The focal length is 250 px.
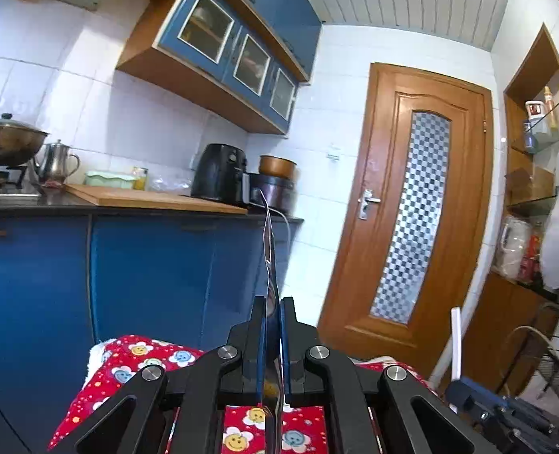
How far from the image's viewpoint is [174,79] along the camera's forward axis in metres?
0.88

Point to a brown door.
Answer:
(413, 214)

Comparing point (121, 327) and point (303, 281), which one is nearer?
point (121, 327)

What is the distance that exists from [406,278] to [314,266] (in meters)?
0.58

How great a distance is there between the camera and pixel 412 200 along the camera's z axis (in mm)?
1273

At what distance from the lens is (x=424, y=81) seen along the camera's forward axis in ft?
3.94

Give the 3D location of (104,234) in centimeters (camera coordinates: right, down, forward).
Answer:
(-40.4, 1.3, 46.9)

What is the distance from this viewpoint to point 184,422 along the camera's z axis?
4.4 cm

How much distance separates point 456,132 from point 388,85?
522 mm

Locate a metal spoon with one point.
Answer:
(268, 246)

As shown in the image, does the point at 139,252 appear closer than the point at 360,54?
Yes

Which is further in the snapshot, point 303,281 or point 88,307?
point 303,281

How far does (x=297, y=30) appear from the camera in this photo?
1.19m

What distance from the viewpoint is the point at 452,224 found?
1170 millimetres

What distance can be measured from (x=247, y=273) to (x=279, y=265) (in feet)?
1.16

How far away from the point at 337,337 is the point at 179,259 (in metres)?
1.15

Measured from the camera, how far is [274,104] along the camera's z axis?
4.426ft

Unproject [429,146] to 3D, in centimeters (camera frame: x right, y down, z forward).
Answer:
(89.0, -48.8, 122.3)

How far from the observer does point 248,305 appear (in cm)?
122.8
